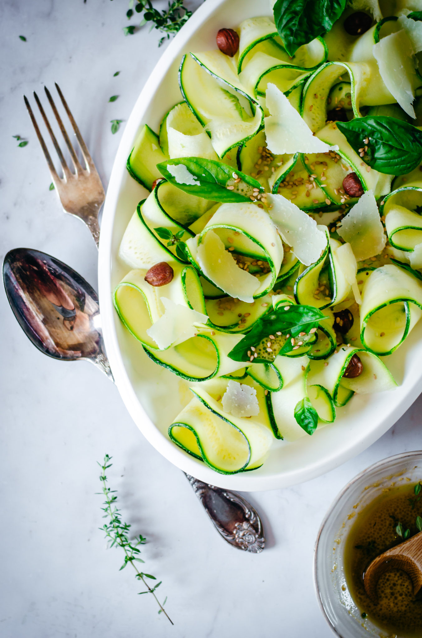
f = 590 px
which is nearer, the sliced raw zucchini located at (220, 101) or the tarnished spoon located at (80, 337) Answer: the sliced raw zucchini
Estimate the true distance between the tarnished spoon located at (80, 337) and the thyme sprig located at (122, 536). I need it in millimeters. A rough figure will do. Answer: 127 mm
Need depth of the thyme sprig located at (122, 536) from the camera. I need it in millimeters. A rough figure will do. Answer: 366 mm
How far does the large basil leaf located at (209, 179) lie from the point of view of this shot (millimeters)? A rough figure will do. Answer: 280 mm
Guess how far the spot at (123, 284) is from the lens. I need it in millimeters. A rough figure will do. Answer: 303 mm
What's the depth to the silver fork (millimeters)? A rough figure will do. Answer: 357 mm
